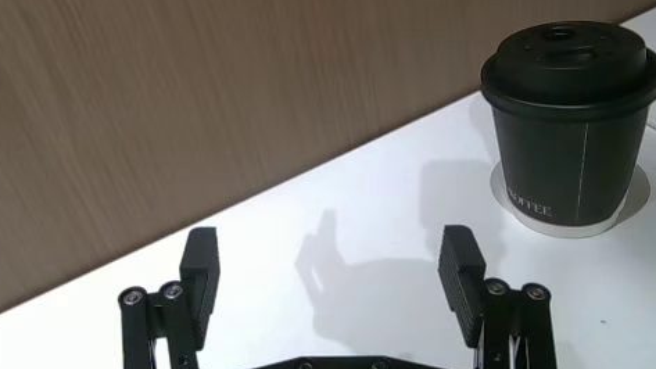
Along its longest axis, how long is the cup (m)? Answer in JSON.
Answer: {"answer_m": 0.114}
